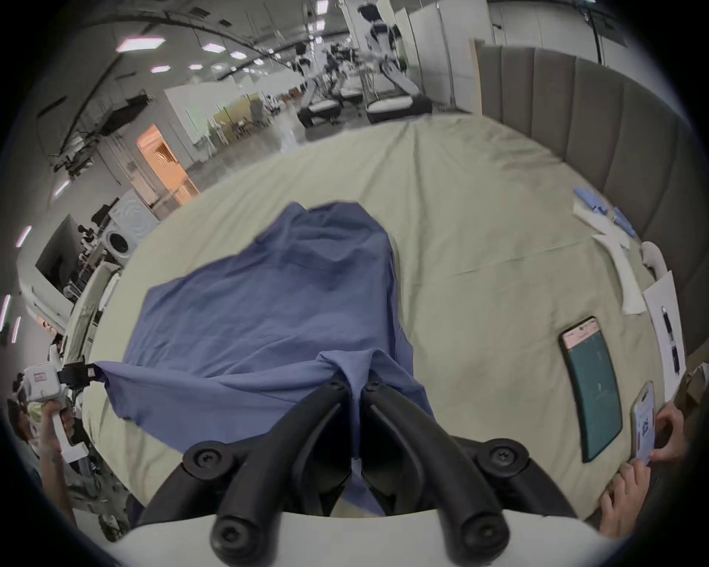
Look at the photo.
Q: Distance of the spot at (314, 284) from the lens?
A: 267 millimetres
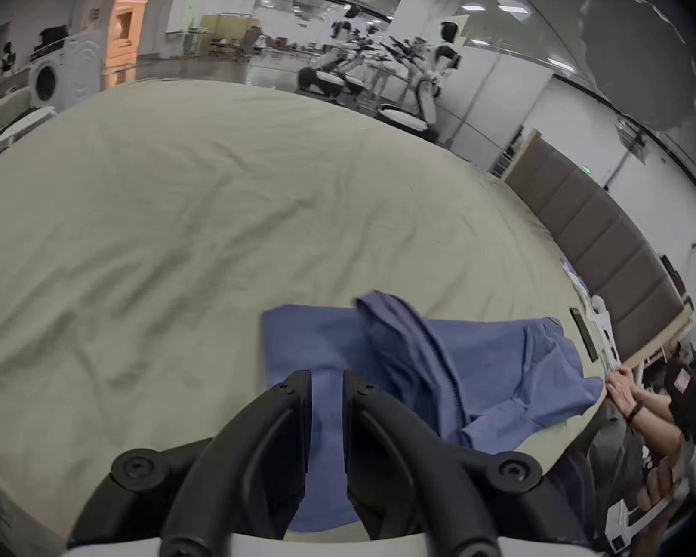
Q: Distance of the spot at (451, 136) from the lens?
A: 3066 millimetres
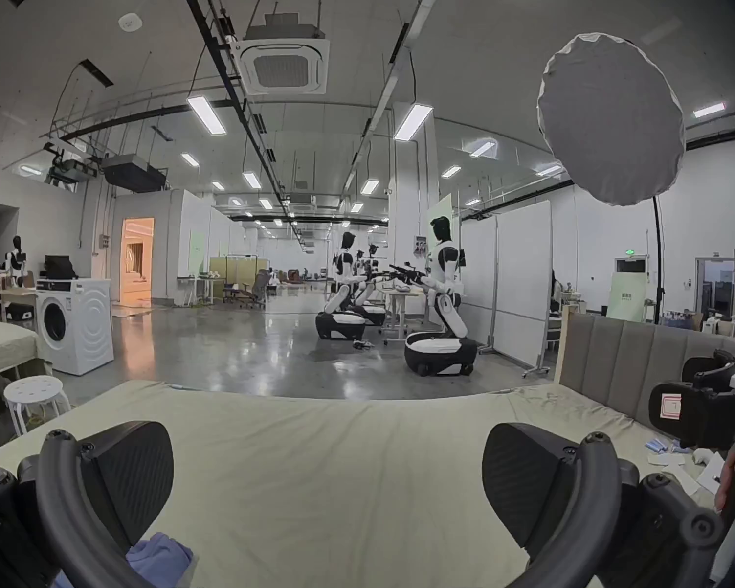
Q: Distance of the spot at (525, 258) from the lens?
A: 2902 millimetres
